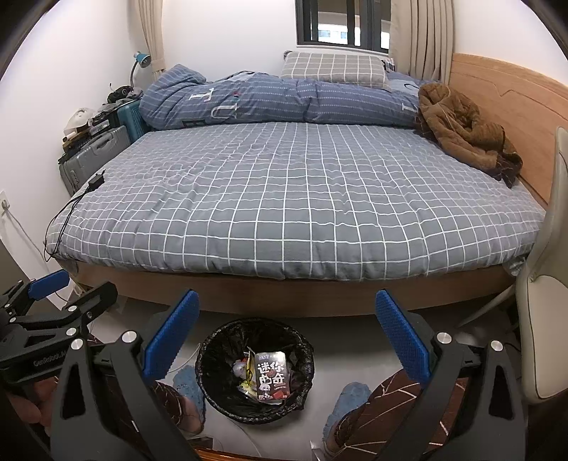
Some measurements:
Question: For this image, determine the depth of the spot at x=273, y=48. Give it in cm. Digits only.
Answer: 107.6

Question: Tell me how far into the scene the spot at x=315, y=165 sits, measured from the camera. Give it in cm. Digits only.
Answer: 58.8

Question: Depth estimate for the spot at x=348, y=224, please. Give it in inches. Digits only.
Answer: 15.8

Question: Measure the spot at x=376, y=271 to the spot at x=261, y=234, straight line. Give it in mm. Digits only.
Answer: 220

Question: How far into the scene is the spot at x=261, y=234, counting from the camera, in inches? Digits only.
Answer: 15.2

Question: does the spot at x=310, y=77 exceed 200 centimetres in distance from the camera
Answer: Nope.

